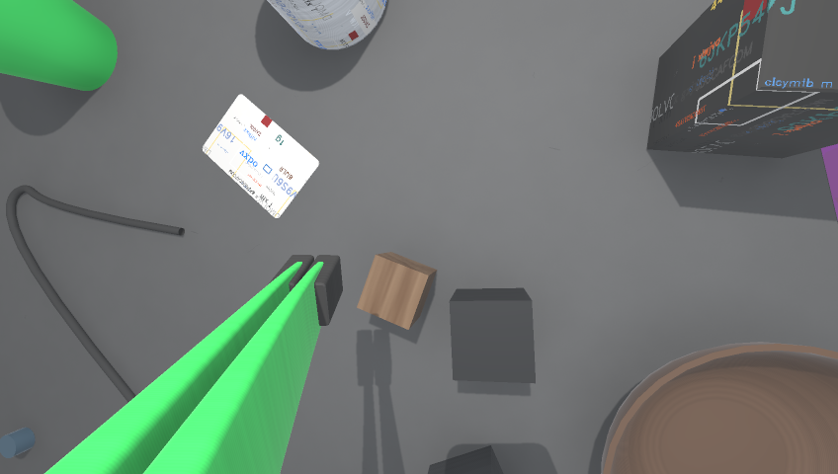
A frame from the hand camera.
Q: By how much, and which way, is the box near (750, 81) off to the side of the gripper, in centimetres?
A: right by 16.1
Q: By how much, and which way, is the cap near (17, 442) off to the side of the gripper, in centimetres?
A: left by 30.1
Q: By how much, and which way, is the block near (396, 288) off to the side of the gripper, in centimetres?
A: right by 2.6
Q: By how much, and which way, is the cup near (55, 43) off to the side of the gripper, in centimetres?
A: left by 21.5
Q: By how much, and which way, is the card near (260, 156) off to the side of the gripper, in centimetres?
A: left by 7.9
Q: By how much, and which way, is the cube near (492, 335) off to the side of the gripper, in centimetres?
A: right by 7.9
